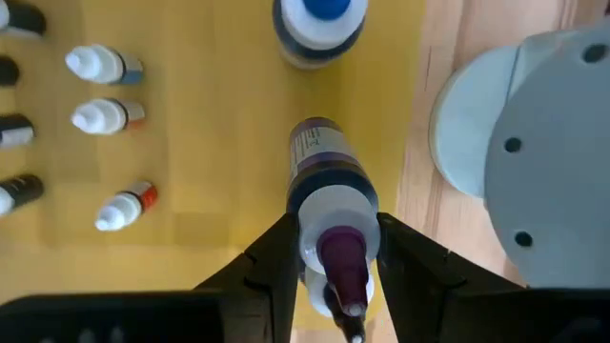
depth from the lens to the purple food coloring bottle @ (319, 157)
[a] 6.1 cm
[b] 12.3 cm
[b] 12.3 cm
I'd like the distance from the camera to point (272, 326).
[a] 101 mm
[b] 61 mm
[b] 61 mm
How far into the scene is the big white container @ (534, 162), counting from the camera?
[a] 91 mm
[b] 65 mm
[a] 91 mm
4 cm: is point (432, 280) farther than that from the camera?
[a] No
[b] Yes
[b] Yes
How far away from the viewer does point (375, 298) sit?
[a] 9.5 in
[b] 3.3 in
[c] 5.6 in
[a] 9.5 in
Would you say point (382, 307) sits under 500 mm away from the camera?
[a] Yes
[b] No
[a] Yes
